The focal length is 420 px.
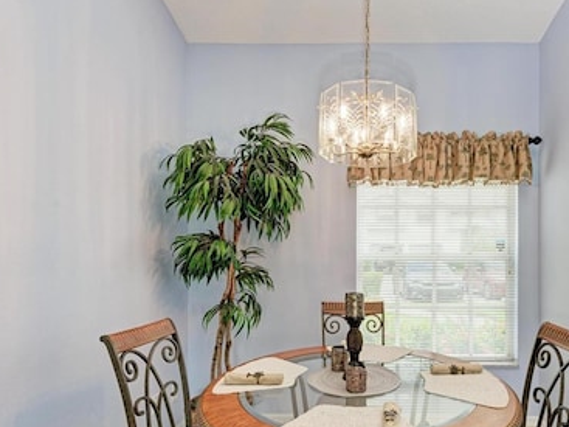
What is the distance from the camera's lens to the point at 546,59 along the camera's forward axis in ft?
9.88

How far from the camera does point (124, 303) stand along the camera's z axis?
2.55m

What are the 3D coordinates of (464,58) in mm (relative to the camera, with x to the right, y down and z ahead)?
(1464, -1242, 3274)

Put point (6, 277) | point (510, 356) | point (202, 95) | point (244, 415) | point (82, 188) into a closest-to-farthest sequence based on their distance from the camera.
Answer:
point (244, 415), point (6, 277), point (82, 188), point (510, 356), point (202, 95)

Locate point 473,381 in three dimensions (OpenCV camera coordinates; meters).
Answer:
(0.76, 0.68, 1.52)

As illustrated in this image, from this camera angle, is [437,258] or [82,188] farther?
[437,258]

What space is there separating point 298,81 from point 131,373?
255cm

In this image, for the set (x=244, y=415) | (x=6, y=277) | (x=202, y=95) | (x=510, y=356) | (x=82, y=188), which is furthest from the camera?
(x=202, y=95)

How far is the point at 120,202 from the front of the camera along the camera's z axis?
2.60 meters

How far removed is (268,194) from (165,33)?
1.47m

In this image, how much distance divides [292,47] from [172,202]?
5.34 feet

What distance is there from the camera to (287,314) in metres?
3.34

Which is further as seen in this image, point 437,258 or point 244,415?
point 437,258

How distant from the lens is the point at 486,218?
315 centimetres

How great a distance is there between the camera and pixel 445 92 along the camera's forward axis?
3.28 metres

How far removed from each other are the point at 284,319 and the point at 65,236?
1.73 meters

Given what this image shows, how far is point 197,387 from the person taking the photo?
11.1ft

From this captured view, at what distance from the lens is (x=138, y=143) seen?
2.85 metres

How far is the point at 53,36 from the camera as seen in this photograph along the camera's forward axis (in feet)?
6.97

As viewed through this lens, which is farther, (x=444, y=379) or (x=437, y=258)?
(x=437, y=258)

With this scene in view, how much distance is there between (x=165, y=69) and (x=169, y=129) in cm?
42

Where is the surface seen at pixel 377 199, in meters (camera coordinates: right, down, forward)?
(0.77, -0.11, 3.33)

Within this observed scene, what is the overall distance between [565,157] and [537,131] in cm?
54
